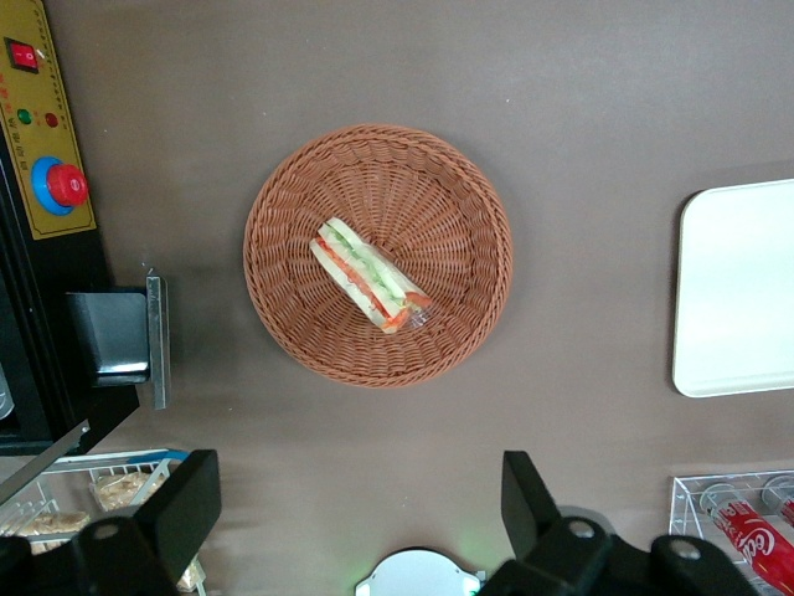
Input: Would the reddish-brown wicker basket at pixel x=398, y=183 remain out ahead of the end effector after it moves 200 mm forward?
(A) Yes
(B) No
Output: A
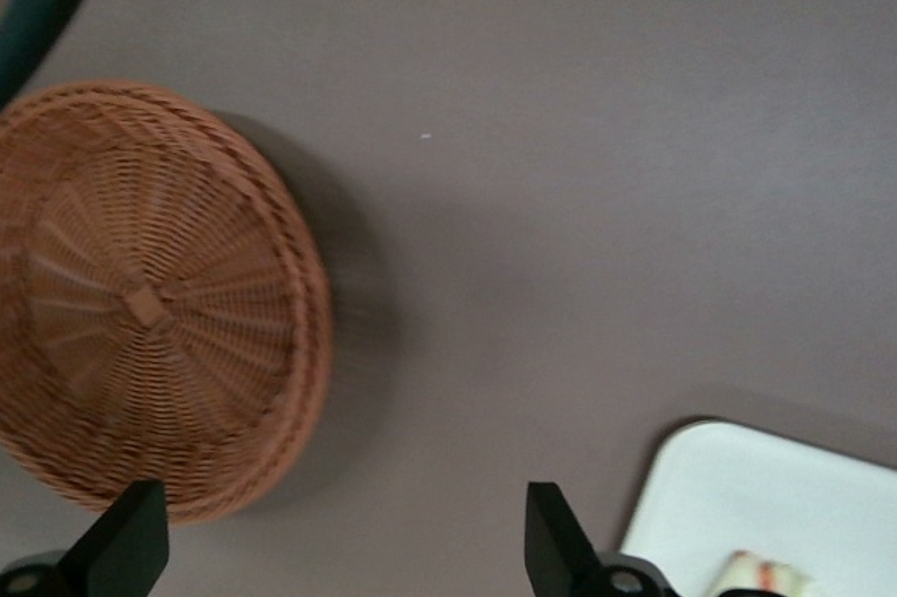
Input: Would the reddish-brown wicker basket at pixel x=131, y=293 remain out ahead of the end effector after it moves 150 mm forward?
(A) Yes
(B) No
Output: A
